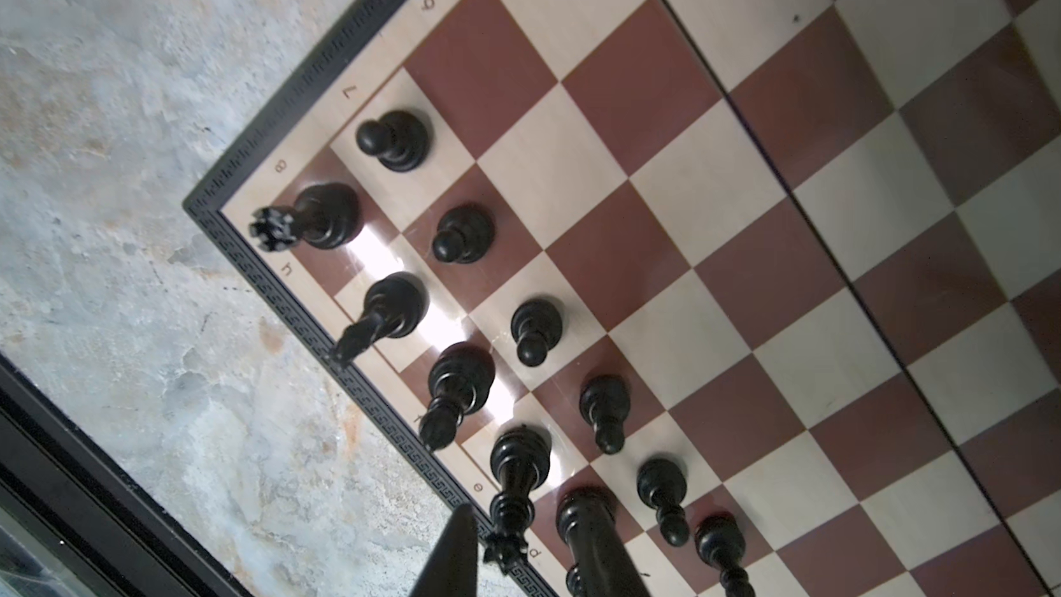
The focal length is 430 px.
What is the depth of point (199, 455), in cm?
17.7
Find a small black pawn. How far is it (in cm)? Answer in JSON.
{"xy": [391, 139], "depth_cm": 10.6}
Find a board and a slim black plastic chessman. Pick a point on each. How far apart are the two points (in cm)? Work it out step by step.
Board: pixel (774, 123), depth ≈ 11.6 cm
Slim black plastic chessman: pixel (320, 221), depth ≈ 12.0 cm
Difference in the image plane ≈ 12.6 cm
Depth difference = 12.0 - 11.6 = 0.4 cm
Total distance = sqrt(difference in the image plane^2 + depth difference^2) = sqrt(12.6^2 + 0.4^2) = 12.6 cm
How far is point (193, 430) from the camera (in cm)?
17.5
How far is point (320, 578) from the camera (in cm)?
18.7
